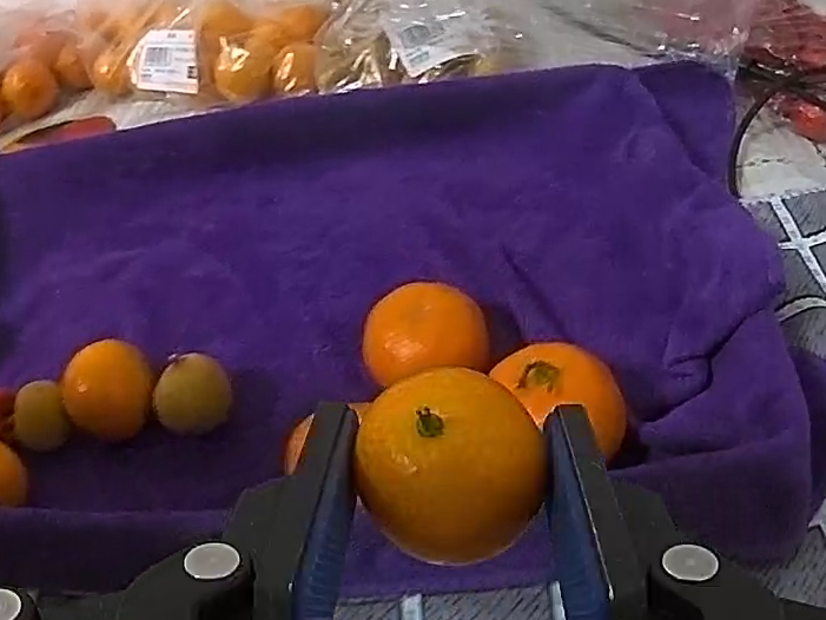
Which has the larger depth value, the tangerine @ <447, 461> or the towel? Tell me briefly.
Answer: The towel, I'd say.
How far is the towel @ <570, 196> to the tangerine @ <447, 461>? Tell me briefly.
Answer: Roughly 21.9 centimetres.
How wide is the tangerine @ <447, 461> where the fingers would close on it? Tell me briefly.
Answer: About 2.7 centimetres across.
